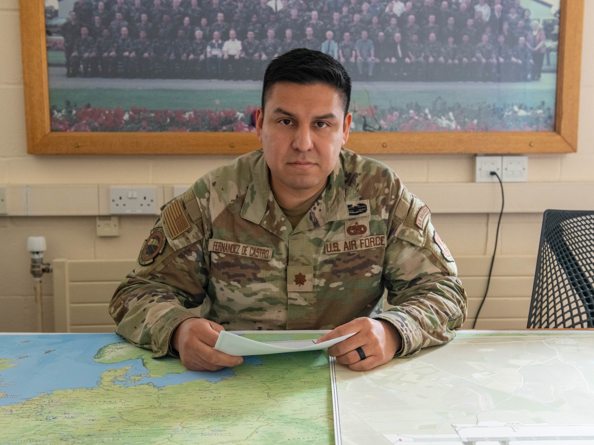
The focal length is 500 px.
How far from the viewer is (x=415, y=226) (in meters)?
1.36

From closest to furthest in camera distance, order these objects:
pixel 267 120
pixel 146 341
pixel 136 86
pixel 146 341, pixel 267 120, pixel 136 86

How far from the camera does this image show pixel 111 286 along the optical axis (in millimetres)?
1963

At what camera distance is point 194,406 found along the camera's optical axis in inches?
32.3

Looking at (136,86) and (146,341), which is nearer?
(146,341)

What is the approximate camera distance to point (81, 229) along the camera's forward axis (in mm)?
1976

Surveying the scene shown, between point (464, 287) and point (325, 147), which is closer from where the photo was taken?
point (325, 147)

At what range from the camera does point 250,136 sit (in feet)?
6.41

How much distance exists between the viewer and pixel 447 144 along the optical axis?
1975 millimetres

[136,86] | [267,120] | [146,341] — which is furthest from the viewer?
[136,86]

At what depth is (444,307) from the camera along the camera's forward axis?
118cm

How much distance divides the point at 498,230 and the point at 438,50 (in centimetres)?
77

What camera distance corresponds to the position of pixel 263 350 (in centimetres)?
95

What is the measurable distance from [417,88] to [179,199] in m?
1.08

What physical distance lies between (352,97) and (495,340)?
44.4 inches

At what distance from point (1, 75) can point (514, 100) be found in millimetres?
1994

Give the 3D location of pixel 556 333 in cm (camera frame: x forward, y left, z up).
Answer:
(119, -62, -27)

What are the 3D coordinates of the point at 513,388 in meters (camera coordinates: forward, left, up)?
(0.90, -0.39, -0.30)

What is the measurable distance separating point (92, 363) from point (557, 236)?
1273 millimetres

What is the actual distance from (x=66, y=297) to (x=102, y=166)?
0.52 m

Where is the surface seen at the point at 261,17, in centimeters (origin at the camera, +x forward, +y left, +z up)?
(191, 13, 78)

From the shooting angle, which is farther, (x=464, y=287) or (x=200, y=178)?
(x=464, y=287)

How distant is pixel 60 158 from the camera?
1937mm
